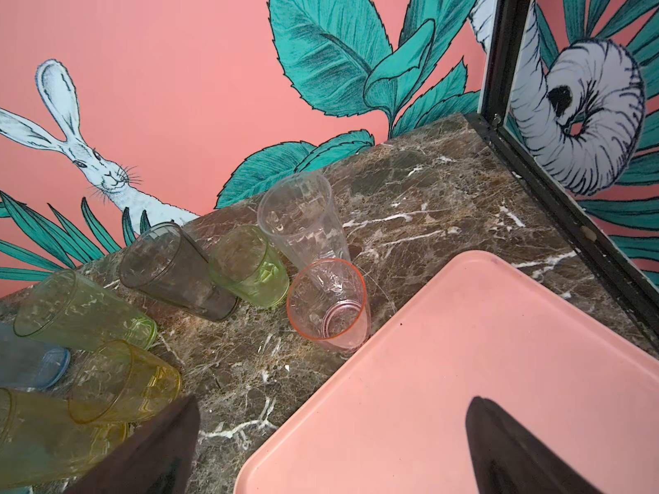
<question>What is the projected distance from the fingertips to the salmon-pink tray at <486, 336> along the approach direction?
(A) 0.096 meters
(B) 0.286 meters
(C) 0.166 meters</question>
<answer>(C)</answer>
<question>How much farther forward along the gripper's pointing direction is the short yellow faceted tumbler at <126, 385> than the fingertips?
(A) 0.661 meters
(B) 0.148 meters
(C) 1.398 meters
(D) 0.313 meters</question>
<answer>(B)</answer>
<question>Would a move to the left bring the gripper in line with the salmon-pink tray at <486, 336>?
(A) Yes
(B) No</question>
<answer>(B)</answer>
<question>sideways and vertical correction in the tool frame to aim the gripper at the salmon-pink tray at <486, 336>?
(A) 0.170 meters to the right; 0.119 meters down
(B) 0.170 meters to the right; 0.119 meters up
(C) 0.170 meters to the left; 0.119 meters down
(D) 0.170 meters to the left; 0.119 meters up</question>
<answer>(A)</answer>
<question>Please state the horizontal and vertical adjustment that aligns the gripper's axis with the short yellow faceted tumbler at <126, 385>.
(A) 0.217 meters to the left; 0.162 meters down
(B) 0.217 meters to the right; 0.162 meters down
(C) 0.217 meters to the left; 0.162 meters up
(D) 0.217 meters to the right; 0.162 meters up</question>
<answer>(A)</answer>
